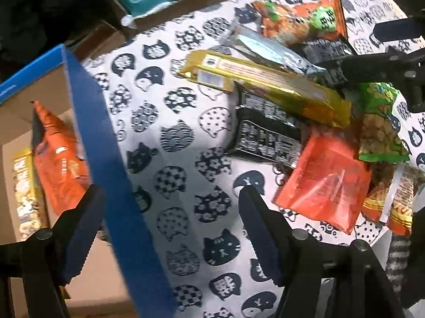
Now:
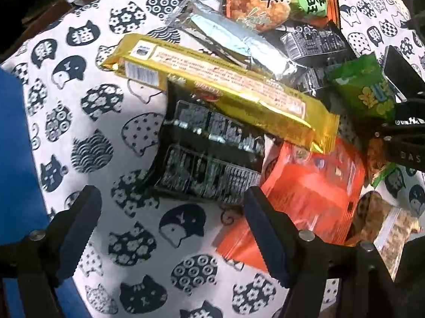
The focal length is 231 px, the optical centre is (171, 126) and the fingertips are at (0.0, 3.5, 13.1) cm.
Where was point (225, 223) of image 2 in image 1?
[279, 184]
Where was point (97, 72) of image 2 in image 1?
[173, 79]
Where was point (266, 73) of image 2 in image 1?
[296, 74]
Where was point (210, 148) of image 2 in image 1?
[267, 123]
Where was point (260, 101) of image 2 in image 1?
[295, 92]
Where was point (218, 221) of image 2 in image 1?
[274, 183]
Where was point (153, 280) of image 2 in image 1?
[229, 232]
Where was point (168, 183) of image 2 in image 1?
[244, 145]
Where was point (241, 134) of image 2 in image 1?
[285, 114]
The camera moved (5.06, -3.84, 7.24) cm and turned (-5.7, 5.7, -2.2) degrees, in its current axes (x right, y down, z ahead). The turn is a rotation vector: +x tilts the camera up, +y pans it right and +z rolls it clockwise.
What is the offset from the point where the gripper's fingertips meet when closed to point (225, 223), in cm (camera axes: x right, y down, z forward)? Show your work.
In image 1: (279, 184)
Lens distortion: large, but it mostly cancels out here
With the camera's turn undone = (279, 184) rotated by (5.7, -5.7, 2.2) degrees = (249, 162)
Parallax in y = 162 − 223 = -61 px
Pixels from centre = 162 − 126 = 36 px
Depth = (focal length × move down − pixels from centre × move ahead) ÷ parallax = (231 × (-3.84) − 36 × 7.24) ÷ (-61) = (-887.04 − 260.64) ÷ (-61) = -1147.68 ÷ (-61) = 18.8 cm
Right of the camera ≈ 4.9 cm
Down from the camera ≈ 8.6 cm
From the fingertips = (right, down, depth) − fingertips = (4.9, 8.6, 18.8) − (0.0, 3.5, 13.1) = (4.9, 5.1, 5.7) cm
Would the fingertips close on that exact spot? no
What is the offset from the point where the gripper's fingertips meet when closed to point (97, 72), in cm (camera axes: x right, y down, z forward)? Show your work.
In image 1: (173, 79)
Lens distortion: too large to triangulate
Depth by eye ≈ 21.7 cm
Right of the camera ≈ -7.4 cm
Down from the camera ≈ -5.4 cm
From the fingertips = (right, down, depth) − fingertips = (-7.4, -5.4, 21.7) − (0.0, 3.5, 13.1) = (-7.4, -8.9, 8.6) cm
Would the fingertips close on that exact spot? no
